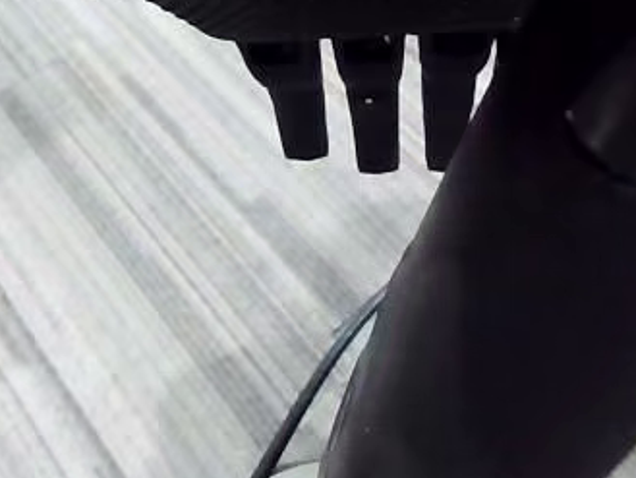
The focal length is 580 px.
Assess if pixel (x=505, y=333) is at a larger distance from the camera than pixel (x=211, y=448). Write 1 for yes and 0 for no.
0
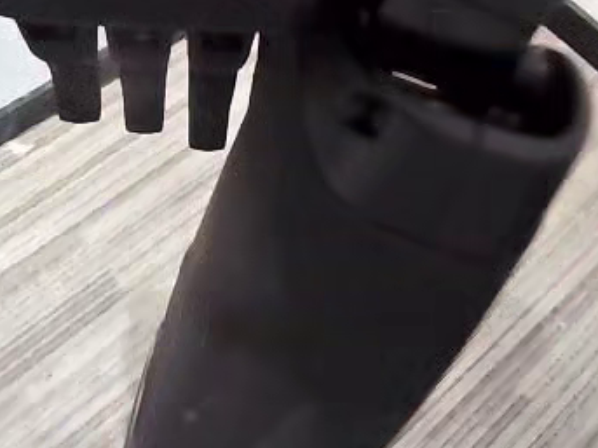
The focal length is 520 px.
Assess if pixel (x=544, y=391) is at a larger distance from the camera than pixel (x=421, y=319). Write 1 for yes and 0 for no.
1
